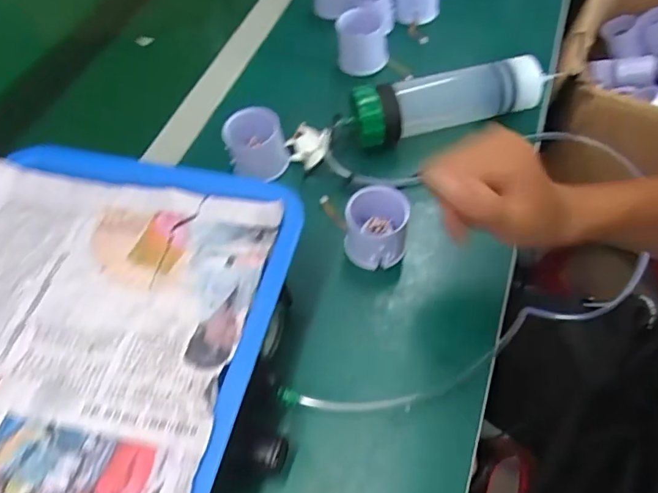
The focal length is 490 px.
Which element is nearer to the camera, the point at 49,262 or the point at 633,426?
the point at 49,262

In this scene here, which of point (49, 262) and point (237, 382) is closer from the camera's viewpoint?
point (237, 382)

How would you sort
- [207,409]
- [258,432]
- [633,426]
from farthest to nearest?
[633,426]
[258,432]
[207,409]

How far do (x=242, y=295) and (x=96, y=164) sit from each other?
0.587 feet

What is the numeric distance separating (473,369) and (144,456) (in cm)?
23.6

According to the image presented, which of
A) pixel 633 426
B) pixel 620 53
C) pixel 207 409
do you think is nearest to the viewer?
pixel 207 409

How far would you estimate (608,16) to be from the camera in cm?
76.5

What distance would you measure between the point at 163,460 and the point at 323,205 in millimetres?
263

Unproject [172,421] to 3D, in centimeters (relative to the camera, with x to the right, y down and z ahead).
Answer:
(-9.1, 10.2, 29.1)

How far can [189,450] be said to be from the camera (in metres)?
0.277

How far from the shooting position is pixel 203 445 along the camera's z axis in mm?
276

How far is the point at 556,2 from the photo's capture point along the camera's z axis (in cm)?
75.9

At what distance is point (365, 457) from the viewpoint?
353 mm

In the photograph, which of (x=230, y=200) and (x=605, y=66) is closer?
(x=230, y=200)

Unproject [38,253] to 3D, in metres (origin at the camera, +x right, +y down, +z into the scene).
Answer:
(-0.210, 0.005, 0.364)

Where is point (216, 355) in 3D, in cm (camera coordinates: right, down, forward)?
(-7.1, 6.9, 31.2)

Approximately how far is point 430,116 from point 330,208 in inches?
5.74

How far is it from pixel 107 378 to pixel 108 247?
0.319ft

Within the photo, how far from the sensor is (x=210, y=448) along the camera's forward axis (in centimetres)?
27.6

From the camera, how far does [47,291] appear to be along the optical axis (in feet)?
1.131

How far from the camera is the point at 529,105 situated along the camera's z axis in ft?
1.717

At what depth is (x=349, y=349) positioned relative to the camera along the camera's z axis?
39.6cm

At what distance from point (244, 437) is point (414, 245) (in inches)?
8.54
